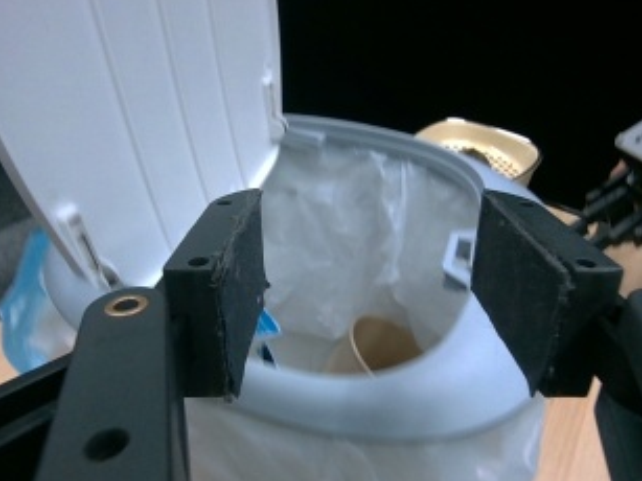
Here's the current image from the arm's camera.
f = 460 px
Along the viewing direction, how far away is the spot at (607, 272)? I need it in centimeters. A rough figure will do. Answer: Approx. 7 centimeters.
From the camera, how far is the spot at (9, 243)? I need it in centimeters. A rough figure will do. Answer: Approx. 160 centimeters.
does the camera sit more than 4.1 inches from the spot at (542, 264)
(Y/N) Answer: N.
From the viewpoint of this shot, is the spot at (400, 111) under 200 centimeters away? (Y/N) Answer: Y.
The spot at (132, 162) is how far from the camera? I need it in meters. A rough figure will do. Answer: Approx. 0.18 meters.
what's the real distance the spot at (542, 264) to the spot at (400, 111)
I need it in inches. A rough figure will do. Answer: Approx. 60 inches.
